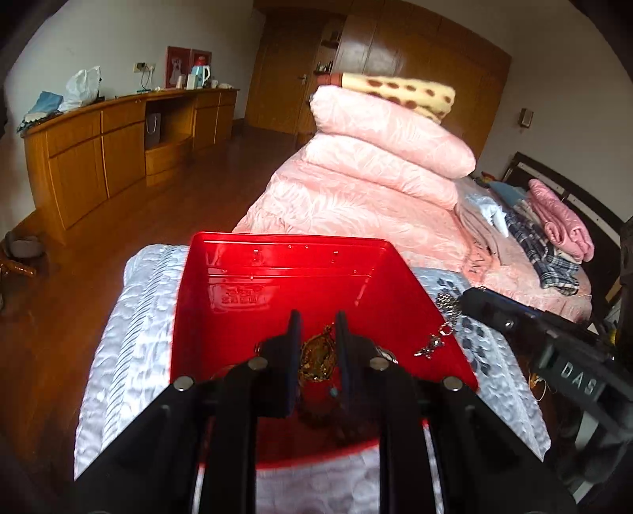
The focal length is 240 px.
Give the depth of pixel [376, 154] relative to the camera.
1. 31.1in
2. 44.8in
1
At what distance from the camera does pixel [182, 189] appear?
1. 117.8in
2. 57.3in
2
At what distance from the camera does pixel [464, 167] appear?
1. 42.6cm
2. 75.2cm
2
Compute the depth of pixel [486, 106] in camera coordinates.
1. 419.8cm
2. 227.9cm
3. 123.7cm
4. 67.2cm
2
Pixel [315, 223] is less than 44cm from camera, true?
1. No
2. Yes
1
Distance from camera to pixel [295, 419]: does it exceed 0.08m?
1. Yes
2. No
1
